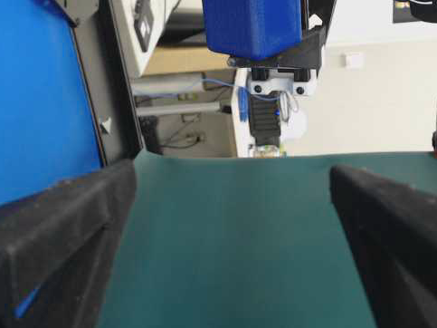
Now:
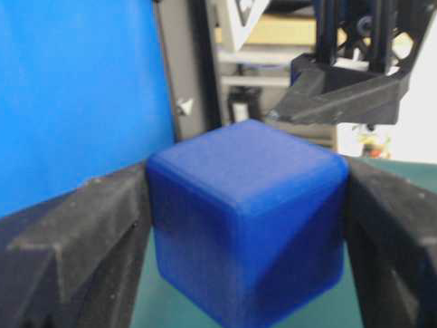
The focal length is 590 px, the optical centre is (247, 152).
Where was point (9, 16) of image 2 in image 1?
out of view
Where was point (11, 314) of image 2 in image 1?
on the gripper
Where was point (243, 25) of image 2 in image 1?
[144, 51]
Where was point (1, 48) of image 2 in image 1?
out of view
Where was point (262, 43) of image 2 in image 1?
[155, 73]
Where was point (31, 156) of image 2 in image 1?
out of view
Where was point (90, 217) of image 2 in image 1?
on the gripper
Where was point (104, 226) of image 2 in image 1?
on the gripper
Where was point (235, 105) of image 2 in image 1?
hidden
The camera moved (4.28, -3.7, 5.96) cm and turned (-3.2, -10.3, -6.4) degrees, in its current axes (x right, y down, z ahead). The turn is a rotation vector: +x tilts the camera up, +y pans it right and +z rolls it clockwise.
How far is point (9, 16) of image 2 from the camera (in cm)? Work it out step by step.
Same point in image 1: out of view, so can't triangulate
Estimated depth ≈ 47.4 cm
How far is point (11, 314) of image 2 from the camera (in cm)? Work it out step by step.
Same point in image 1: it moves with the camera, so can't triangulate
Estimated depth ≈ 8.0 cm
